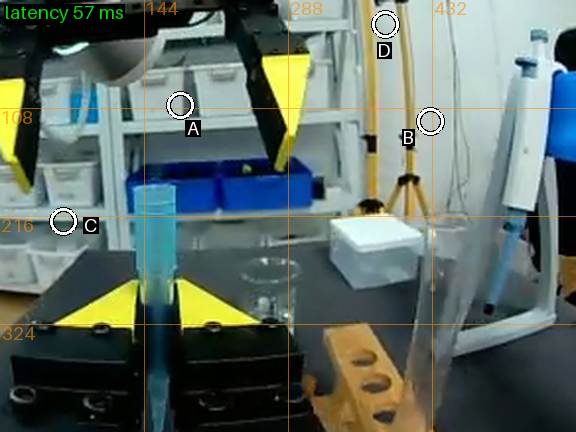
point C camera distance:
7 feet
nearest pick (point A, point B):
point A
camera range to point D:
7 feet
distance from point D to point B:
2 feet
